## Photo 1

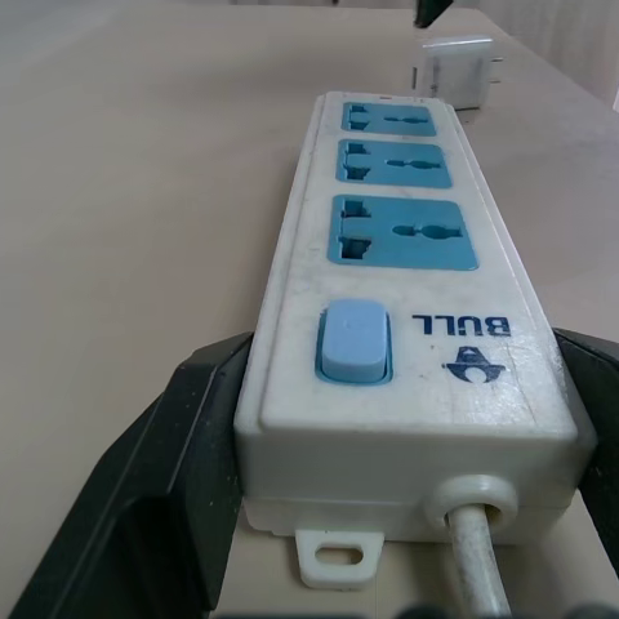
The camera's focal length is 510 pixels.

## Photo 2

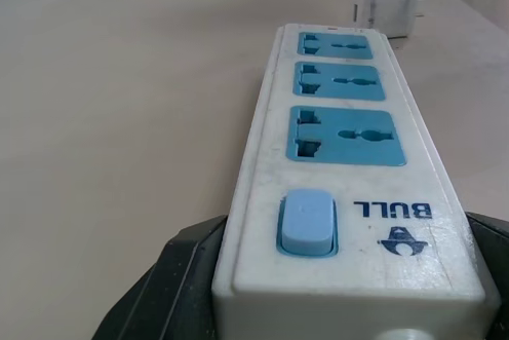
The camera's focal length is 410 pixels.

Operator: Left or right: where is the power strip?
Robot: right
